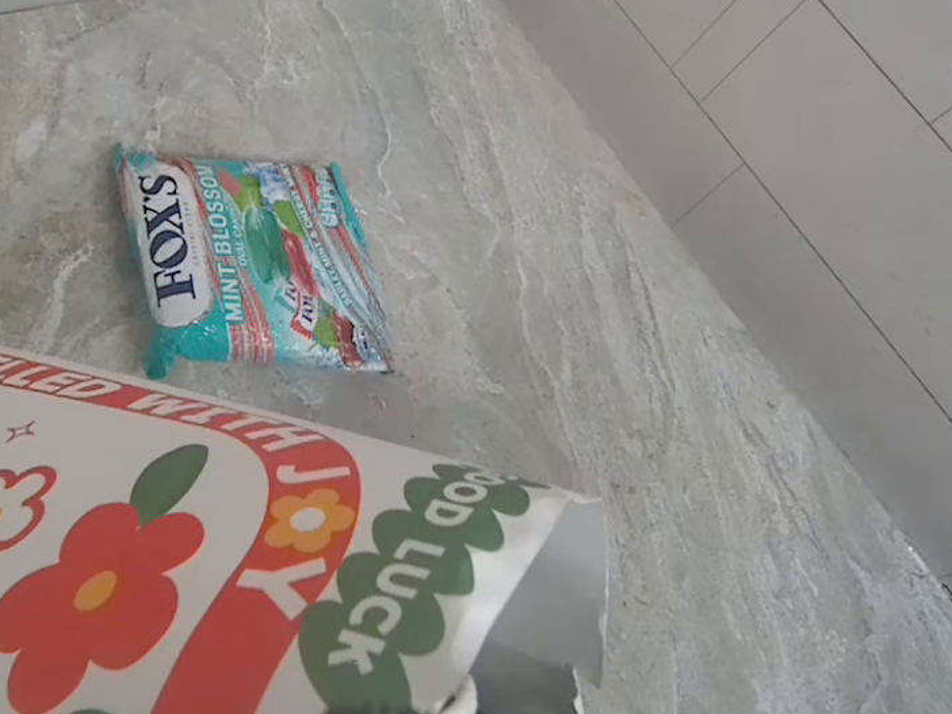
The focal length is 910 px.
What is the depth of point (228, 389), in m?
0.481
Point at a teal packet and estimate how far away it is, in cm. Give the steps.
Pixel: (249, 231)
Opposite edges: (140, 263), (366, 256)
Size in pixels = √((366 − 140)² + (263 − 256)²) = 226 px
Real size ≈ 14.1 cm
Distance = focal length × real size / size in pixels = 910 × 14.1 / 226 = 56.8 cm
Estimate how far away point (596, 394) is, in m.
0.603
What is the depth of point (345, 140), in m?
0.621
